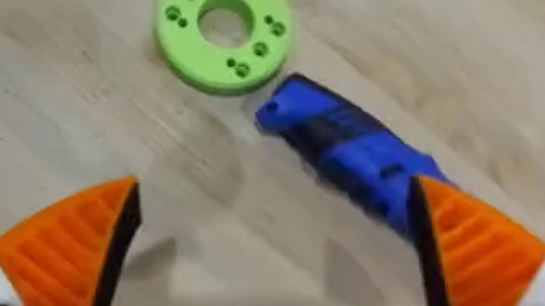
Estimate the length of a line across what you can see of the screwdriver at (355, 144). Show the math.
Physical span ≈ 5.0 cm
Edge pixels: (329, 182), (373, 118)
Span in the image = √((373 − 329)² + (182 − 118)²) = 78 px
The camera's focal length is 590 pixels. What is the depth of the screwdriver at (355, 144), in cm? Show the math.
Distance from the camera = focal length × physical span ÷ span in the image = 590 × 5.0 ÷ 78 = 37.8 cm
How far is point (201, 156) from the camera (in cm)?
38.6
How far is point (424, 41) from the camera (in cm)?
43.3
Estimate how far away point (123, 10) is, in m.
0.392
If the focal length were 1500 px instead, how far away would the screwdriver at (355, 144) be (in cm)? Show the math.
Distance from the camera = focal length × physical span ÷ span in the image = 1500 × 5.0 ÷ 78 = 96.2 cm
